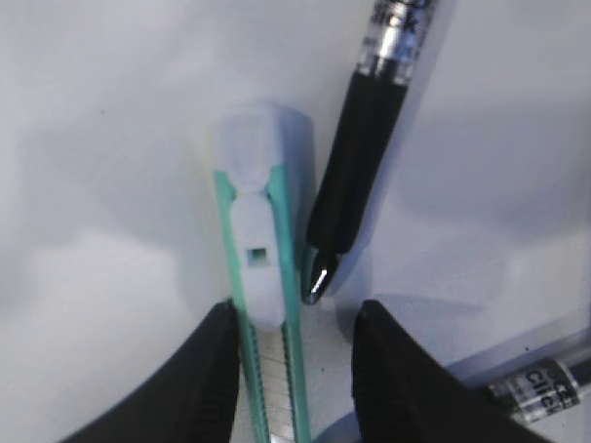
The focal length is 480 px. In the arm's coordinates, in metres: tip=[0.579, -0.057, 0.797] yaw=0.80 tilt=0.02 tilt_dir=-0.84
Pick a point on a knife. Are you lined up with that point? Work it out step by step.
Knife: at (262, 322)
Going straight down, the gripper lands at: (292, 316)
Offset right in the picture ≈ -0.007 m
Offset up in the picture ≈ 0.006 m
Picture right, in the arm's axes = (cos(yaw), sin(yaw)) = (cos(0.80), sin(0.80)) = (0.697, 0.717)
Picture up, in the arm's axes = (-sin(yaw), cos(yaw)) = (-0.717, 0.697)
Move = offset right × picture right + offset up × picture up = -0.007 × (0.697, 0.717) + 0.006 × (-0.717, 0.697) = (-0.009, -0.001) m
New position = tip + move = (0.579, -0.057) + (-0.009, -0.001) = (0.570, -0.058) m
Length of the move = √((-0.009)² + (-0.001)²) = 0.009 m
Lined up (within 0.02 m)? 0.009 < 0.02, so yes
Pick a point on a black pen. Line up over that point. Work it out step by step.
Black pen: at (360, 167)
Going straight down, the gripper lands at: (292, 316)
Offset right in the picture ≈ 0.014 m
Offset up in the picture ≈ 0.040 m
Picture right, in the arm's axes = (cos(yaw), sin(yaw)) = (cos(0.80), sin(0.80)) = (0.697, 0.717)
Picture up, in the arm's axes = (-sin(yaw), cos(yaw)) = (-0.717, 0.697)
Move = offset right × picture right + offset up × picture up = 0.014 × (0.697, 0.717) + 0.040 × (-0.717, 0.697) = (-0.019, 0.038) m
New position = tip + move = (0.579, -0.057) + (-0.019, 0.038) = (0.560, -0.019) m
Length of the move = √((-0.019)² + 0.038²) = 0.042 m
Already lined up (within 0.02 m)? 0.042 ≥ 0.02, so no
